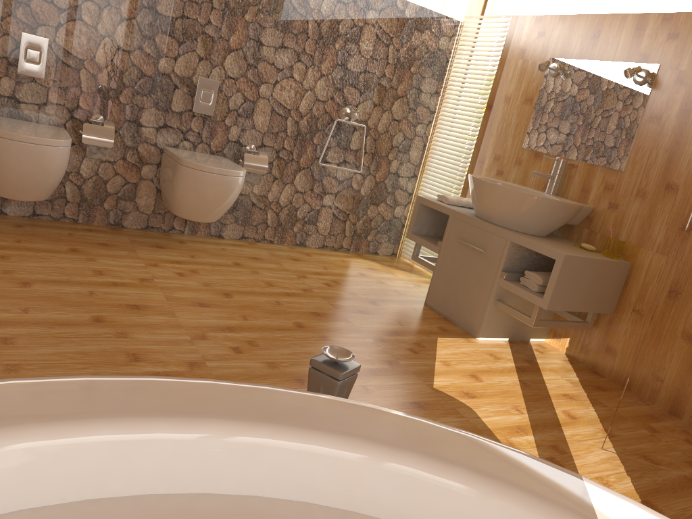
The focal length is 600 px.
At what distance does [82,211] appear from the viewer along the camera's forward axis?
130 inches

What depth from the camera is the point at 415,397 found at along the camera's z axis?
221 cm

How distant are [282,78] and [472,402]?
7.47 ft

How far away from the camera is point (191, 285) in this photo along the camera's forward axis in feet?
9.20

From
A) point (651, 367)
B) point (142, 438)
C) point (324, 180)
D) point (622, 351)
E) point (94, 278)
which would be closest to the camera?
point (142, 438)

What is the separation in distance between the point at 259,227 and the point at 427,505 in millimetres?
3474

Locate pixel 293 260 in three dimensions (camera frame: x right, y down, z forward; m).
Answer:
(-0.32, 0.01, 3.69)

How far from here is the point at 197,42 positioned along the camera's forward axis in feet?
10.9

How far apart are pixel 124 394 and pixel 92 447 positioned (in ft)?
0.17

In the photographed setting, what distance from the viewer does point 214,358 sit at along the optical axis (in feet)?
6.97

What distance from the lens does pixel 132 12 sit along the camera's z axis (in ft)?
10.2

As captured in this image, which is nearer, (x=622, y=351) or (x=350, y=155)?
(x=622, y=351)

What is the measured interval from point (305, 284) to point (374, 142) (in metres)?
1.30

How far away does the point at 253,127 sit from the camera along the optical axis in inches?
143

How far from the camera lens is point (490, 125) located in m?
3.81

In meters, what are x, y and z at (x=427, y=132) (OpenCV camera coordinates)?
(0.58, -0.90, 4.25)

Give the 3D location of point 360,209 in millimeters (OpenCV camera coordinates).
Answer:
(102, -352, 4187)

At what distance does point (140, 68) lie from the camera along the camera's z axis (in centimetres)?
322

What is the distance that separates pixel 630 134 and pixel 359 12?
5.82 ft

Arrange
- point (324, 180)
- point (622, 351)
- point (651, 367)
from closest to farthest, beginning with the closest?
point (651, 367) → point (622, 351) → point (324, 180)

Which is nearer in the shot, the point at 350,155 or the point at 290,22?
the point at 290,22

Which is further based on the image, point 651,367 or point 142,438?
point 651,367

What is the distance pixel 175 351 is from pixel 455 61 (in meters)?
3.00
